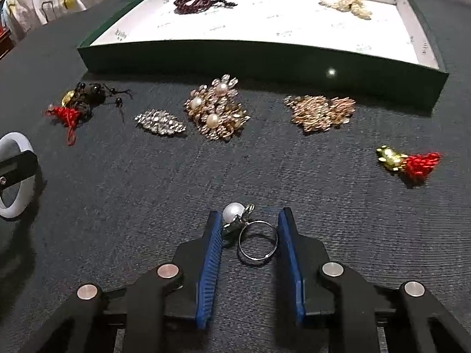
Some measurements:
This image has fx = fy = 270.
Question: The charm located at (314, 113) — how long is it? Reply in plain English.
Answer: About 4.1 centimetres.

